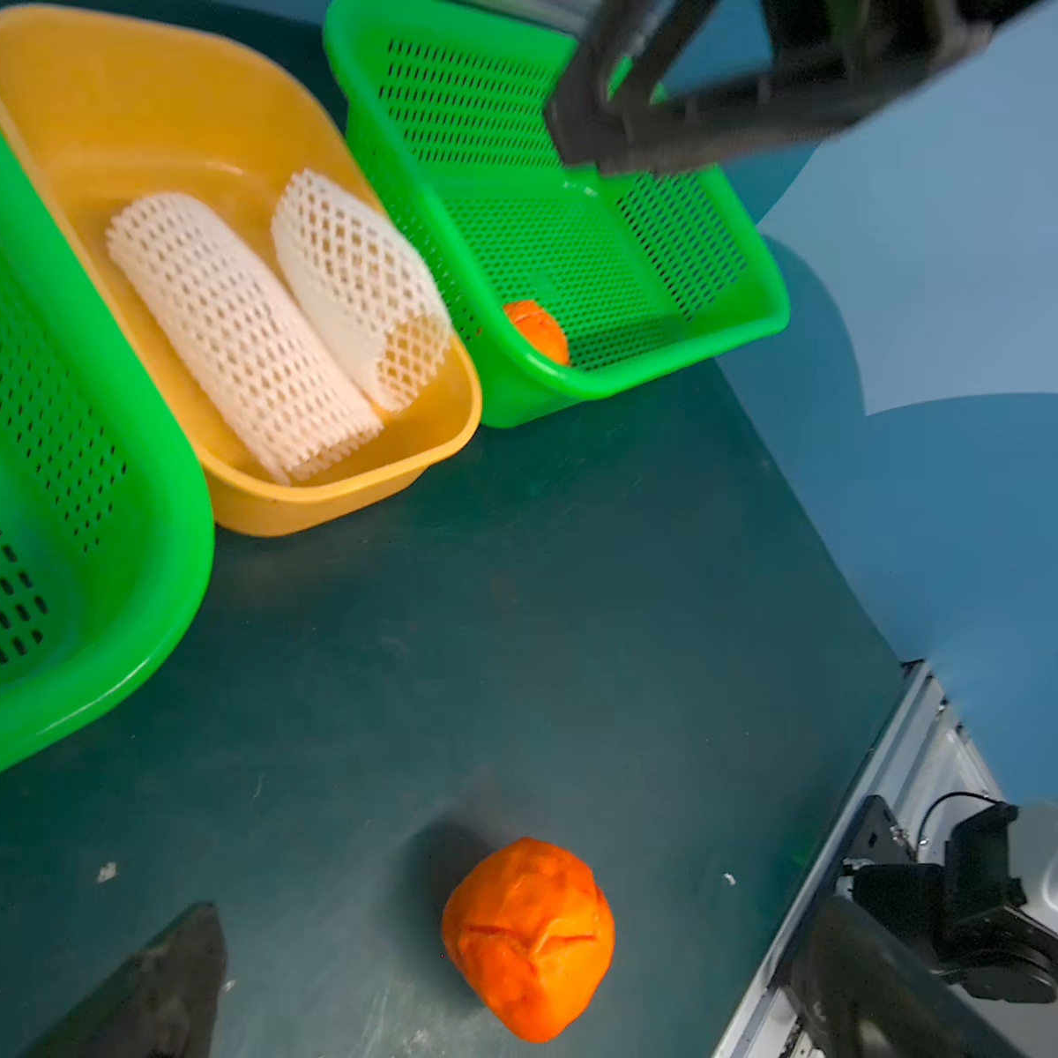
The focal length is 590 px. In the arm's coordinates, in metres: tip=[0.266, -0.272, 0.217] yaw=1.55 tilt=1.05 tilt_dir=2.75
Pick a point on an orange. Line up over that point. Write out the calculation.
Orange: pixel (526, 920)
Going straight down, the gripper lands at: (263, 894)
Gap right in the picture ~ 0.095 m
Gap up in the picture ~ -0.009 m
Picture right, in the arm's axes = (cos(yaw), sin(yaw)) = (cos(1.55), sin(1.55)) = (0.021, 1.000)
Picture up, in the arm's axes = (-sin(yaw), cos(yaw)) = (-1.000, 0.021)
Move = gap right * picture right + gap up * picture up = 0.095 * (0.021, 1.000) + (-0.009) * (-1.000, 0.021) = (0.011, 0.095) m
New position = tip + move = (0.266, -0.272) + (0.011, 0.095) = (0.277, -0.177) m
Distance to move = sqrt(0.011**2 + 0.095**2) = 0.096 m
Lined up before the move (within 0.02 m)? 0.096 >= 0.02, so no
